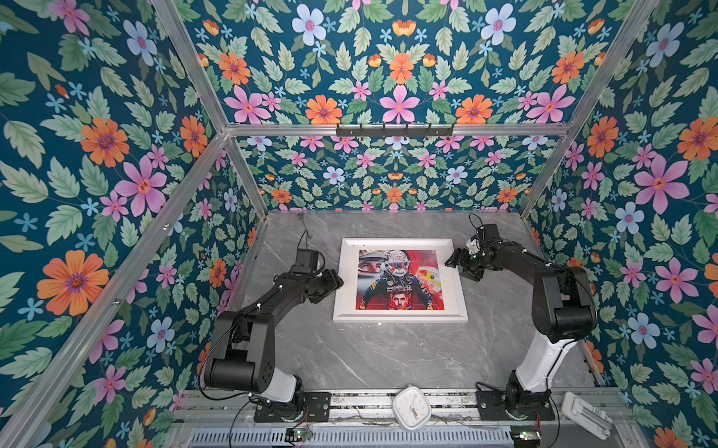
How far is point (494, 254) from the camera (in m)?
0.737
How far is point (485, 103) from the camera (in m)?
0.889
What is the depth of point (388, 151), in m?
1.036
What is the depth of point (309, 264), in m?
0.753
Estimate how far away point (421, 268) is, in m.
1.030
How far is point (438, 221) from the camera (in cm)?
119.3
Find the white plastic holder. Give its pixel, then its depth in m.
(574, 407), 0.728 m
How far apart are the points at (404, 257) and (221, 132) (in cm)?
77.9
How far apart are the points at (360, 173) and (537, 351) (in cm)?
83.6
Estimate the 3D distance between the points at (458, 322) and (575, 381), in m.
0.355
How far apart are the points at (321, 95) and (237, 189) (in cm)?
50.0
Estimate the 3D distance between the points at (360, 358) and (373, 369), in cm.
4.9
